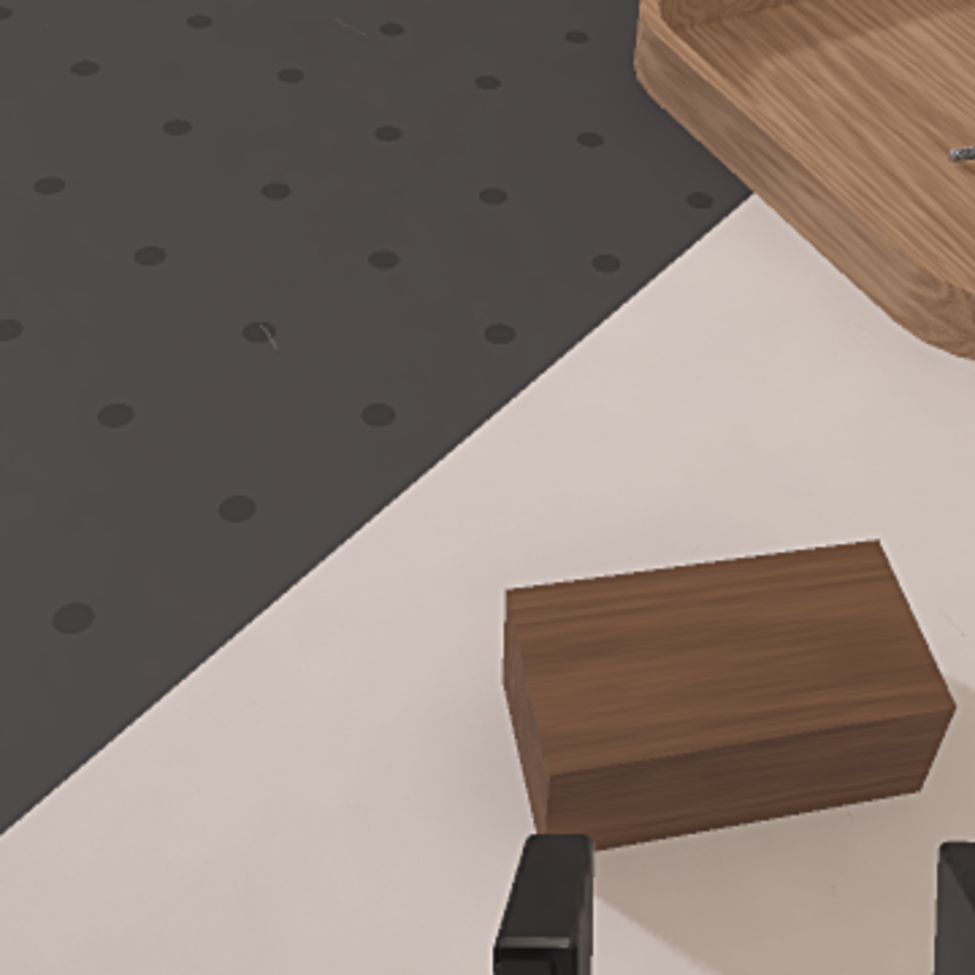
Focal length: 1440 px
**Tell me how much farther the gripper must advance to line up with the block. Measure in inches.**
8.2 inches

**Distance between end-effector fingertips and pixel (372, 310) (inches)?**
15.0 inches

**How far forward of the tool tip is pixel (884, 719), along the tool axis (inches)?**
8.2 inches

